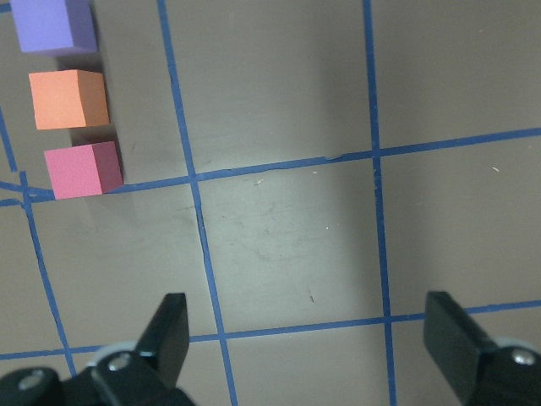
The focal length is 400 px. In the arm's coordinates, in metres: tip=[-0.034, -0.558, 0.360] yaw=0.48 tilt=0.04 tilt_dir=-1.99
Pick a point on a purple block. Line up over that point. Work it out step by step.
Purple block: at (53, 27)
Where the gripper would land: (301, 167)
Offset right in the picture ≈ -0.268 m
Offset up in the picture ≈ 0.163 m
Picture right, in the arm's axes = (cos(yaw), sin(yaw)) = (cos(0.48), sin(0.48)) = (0.887, 0.462)
Picture up, in the arm's axes = (-sin(yaw), cos(yaw)) = (-0.462, 0.887)
Move = offset right × picture right + offset up × picture up = -0.268 × (0.887, 0.462) + 0.163 × (-0.462, 0.887) = (-0.313, 0.021) m
Target = tip + move = (-0.034, -0.558) + (-0.313, 0.021) = (-0.347, -0.537) m
Length of the move = √((-0.313)² + 0.021²) = 0.314 m
Already lined up (within 0.02 m)? 0.314 ≥ 0.02, so no
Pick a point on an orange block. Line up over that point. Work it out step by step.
Orange block: at (68, 97)
Where the gripper would land: (301, 167)
Offset right in the picture ≈ -0.263 m
Offset up in the picture ≈ 0.090 m
Picture right, in the arm's axes = (cos(yaw), sin(yaw)) = (cos(0.48), sin(0.48)) = (0.887, 0.462)
Picture up, in the arm's axes = (-sin(yaw), cos(yaw)) = (-0.462, 0.887)
Move = offset right × picture right + offset up × picture up = -0.263 × (0.887, 0.462) + 0.090 × (-0.462, 0.887) = (-0.275, -0.042) m
Target = tip + move = (-0.034, -0.558) + (-0.275, -0.042) = (-0.309, -0.600) m
Length of the move = √((-0.275)² + (-0.042)²) = 0.278 m
Already lined up (within 0.02 m)? 0.278 ≥ 0.02, so no
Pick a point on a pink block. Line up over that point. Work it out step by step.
Pink block: at (85, 169)
Where the gripper would land: (301, 167)
Offset right in the picture ≈ -0.254 m
Offset up in the picture ≈ 0.007 m
Picture right, in the arm's axes = (cos(yaw), sin(yaw)) = (cos(0.48), sin(0.48)) = (0.887, 0.462)
Picture up, in the arm's axes = (-sin(yaw), cos(yaw)) = (-0.462, 0.887)
Move = offset right × picture right + offset up × picture up = -0.254 × (0.887, 0.462) + 0.007 × (-0.462, 0.887) = (-0.229, -0.111) m
Target = tip + move = (-0.034, -0.558) + (-0.229, -0.111) = (-0.263, -0.669) m
Length of the move = √((-0.229)² + (-0.111)²) = 0.254 m
Already lined up (within 0.02 m)? 0.254 ≥ 0.02, so no
